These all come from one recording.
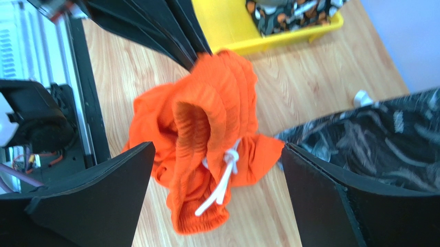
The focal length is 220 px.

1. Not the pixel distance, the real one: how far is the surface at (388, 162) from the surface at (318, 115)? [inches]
~8.9 in
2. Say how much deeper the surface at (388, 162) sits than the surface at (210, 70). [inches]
~5.9 in
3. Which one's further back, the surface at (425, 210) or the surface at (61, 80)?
the surface at (61, 80)
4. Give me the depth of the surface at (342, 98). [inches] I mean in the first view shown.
~20.3 in
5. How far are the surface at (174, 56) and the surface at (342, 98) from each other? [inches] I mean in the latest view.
~19.2 in
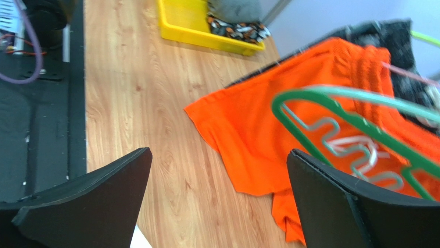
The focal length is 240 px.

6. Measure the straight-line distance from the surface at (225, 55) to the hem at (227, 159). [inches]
~14.6 in
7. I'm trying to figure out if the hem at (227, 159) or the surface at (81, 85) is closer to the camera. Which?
the surface at (81, 85)
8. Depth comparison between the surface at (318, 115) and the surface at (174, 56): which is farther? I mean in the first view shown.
the surface at (318, 115)
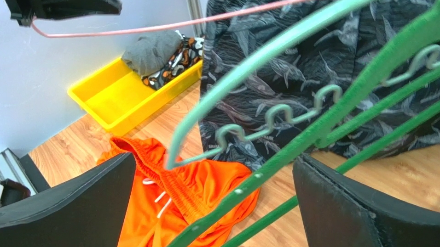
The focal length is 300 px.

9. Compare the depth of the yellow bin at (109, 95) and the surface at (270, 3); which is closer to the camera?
the surface at (270, 3)
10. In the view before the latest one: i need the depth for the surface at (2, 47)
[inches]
~18.1 in
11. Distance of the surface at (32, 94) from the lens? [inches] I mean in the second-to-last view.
~17.9 in
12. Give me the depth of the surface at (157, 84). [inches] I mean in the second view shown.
~24.2 in
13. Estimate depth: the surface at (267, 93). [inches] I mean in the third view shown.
~20.9 in
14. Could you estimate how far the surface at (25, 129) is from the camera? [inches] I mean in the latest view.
~32.2 in
